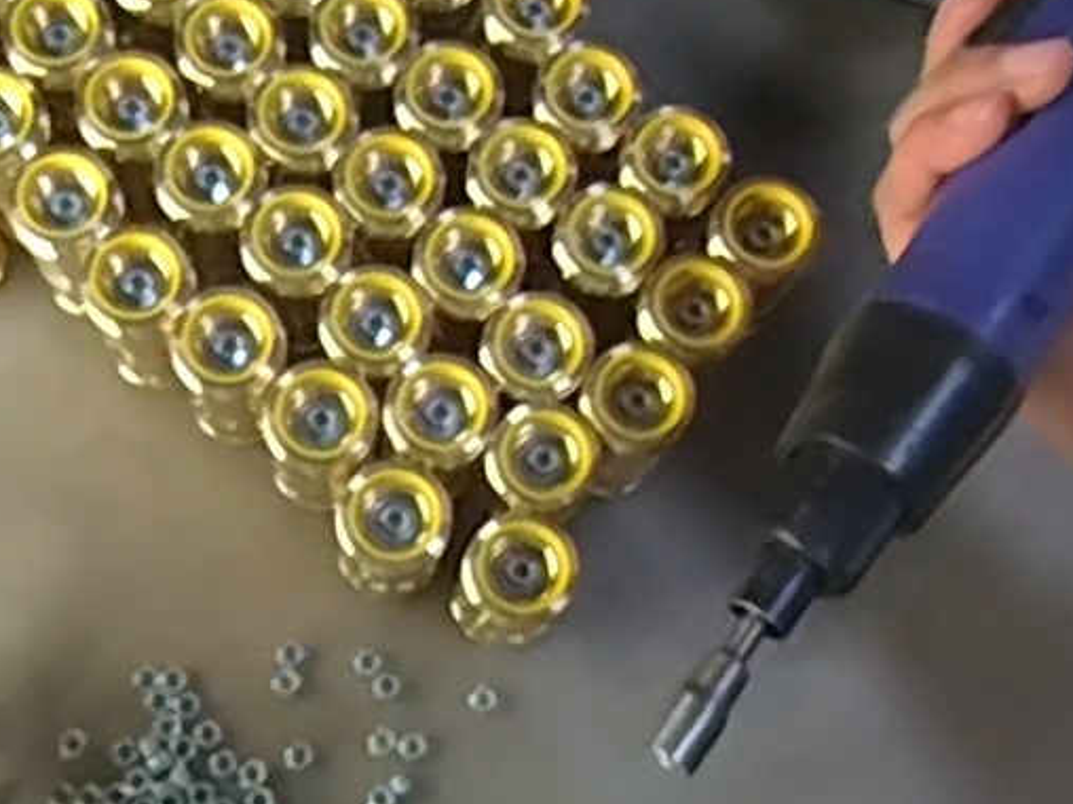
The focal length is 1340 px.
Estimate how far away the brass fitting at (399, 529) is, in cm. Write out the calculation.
Edge pixels: (385, 461), (385, 597)
True span ≈ 4.0 cm
Span in the image = 597 - 461 = 136 px
Depth = focal length · true span / span in the image = 1340 · 4.0 / 136 = 39.4 cm
